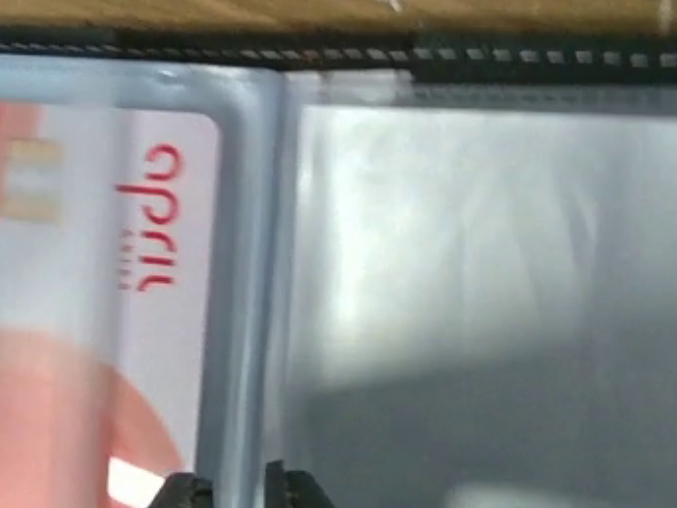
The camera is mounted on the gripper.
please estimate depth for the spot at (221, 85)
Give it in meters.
It's roughly 0.099 m from the lens.
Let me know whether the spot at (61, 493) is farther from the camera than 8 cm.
yes
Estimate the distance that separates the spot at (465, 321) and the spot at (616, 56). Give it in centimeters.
About 3.7 cm, straight-line.
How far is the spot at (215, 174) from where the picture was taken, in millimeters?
About 100 mm.
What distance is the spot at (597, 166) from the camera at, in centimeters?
Looks like 9.5 cm.
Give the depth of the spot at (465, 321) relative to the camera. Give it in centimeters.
10.1 cm or so.
